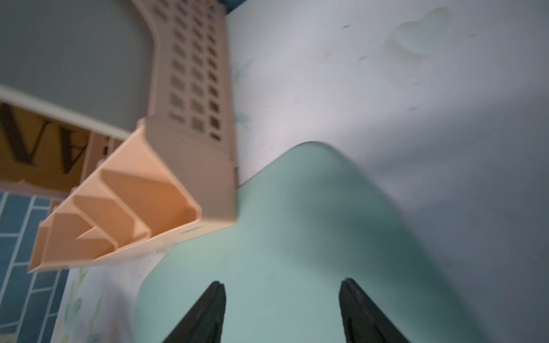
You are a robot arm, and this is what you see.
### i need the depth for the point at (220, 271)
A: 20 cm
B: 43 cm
A

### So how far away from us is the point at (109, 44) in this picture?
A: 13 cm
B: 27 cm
A

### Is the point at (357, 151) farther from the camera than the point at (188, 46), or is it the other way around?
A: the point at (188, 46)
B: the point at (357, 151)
A

